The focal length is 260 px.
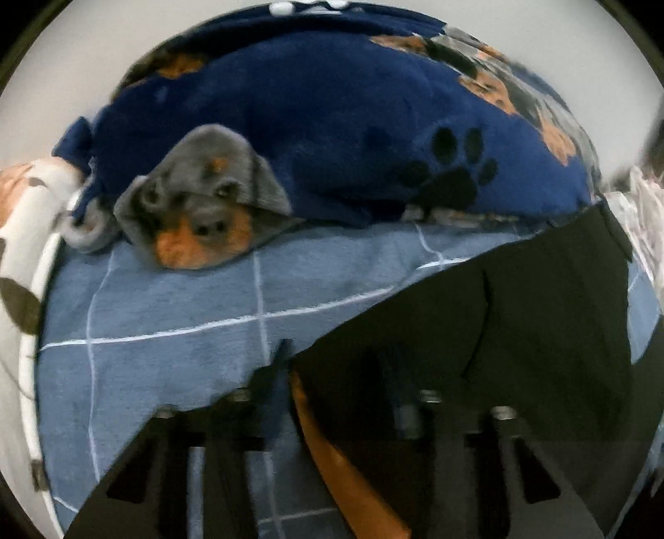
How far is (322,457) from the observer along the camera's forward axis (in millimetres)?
89

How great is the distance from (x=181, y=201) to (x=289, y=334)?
9.4 centimetres

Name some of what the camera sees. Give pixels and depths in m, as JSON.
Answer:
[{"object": "orange lining strip", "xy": [332, 456], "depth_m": 0.088}]

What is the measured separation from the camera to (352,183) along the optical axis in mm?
135

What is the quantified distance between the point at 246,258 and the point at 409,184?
11.0 centimetres

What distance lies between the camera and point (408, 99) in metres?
0.11

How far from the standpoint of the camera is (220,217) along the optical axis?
127 mm

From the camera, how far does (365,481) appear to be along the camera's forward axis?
0.08 m

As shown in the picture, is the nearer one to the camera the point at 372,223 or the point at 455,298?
the point at 455,298

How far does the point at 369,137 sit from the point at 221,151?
0.251ft

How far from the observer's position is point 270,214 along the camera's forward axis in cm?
13.9

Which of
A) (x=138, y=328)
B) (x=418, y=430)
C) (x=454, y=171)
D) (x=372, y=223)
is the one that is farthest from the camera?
(x=372, y=223)

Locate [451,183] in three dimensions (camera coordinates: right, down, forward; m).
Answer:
(0.078, -0.064, 0.146)

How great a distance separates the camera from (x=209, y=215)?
0.12 meters

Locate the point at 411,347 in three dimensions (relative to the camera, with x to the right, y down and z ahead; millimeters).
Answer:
(39, 34, 120)

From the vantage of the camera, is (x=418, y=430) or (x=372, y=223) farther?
(x=372, y=223)

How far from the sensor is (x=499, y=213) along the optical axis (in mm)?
179
